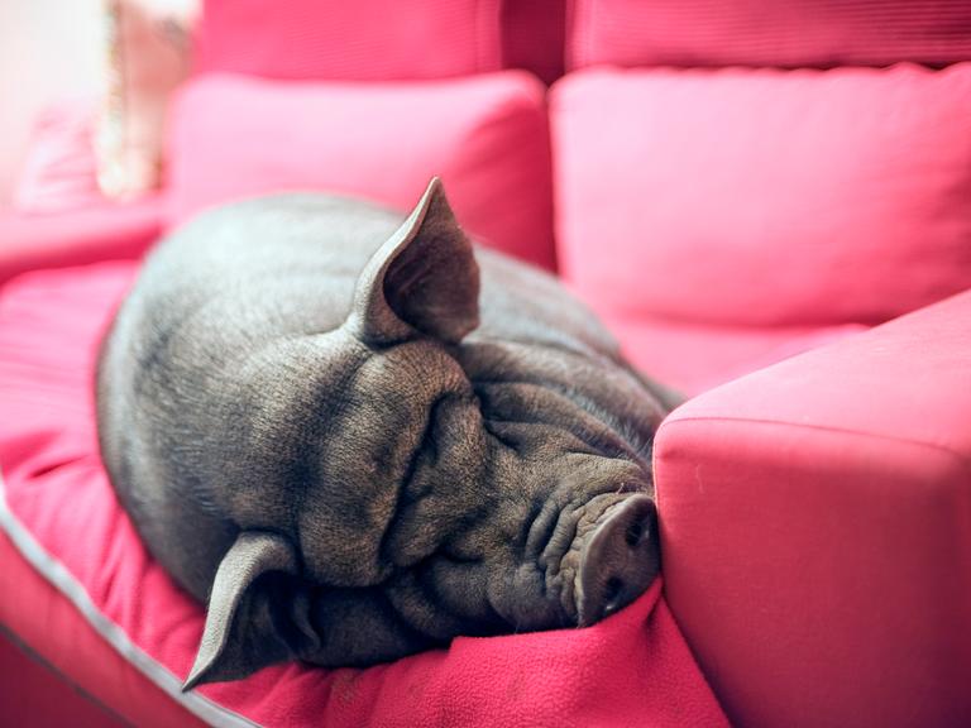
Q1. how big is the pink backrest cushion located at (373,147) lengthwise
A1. close to 57 cm

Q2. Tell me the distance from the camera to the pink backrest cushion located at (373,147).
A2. Close to 227 cm.

